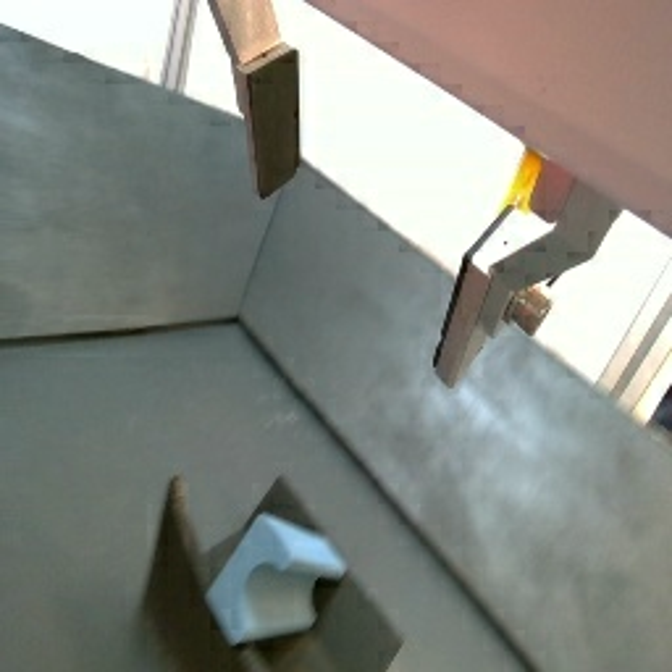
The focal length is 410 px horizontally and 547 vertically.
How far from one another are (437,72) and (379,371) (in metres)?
0.39

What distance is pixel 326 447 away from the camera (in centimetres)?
42.3

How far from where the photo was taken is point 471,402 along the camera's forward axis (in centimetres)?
41.9

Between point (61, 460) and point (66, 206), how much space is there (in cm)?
18.6

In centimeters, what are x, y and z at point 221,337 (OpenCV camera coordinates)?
(-12.5, -0.1, 48.2)

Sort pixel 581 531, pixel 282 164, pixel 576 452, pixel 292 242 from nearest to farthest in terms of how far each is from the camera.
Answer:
1. pixel 282 164
2. pixel 581 531
3. pixel 576 452
4. pixel 292 242

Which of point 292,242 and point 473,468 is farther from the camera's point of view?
point 292,242

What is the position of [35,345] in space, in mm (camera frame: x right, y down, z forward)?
(-251, 4, 349)

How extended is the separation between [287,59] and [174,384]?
0.30 meters

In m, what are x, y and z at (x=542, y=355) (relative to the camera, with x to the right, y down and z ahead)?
(0.225, 0.013, 0.429)

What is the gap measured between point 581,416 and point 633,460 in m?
0.05

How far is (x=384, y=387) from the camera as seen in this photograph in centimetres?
44.1

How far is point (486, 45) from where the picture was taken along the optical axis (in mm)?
60

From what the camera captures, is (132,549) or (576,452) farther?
(576,452)

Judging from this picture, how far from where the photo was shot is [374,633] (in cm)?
25.8

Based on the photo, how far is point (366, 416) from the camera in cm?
43.1

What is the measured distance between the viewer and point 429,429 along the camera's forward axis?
415 millimetres

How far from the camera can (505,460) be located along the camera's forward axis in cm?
39.1

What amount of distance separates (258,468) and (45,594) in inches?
6.58

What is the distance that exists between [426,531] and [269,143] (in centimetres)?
31.6

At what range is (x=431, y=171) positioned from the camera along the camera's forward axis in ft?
2.06

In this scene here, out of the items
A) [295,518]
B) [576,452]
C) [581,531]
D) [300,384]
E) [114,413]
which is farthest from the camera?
[300,384]

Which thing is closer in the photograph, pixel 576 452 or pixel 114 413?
pixel 114 413
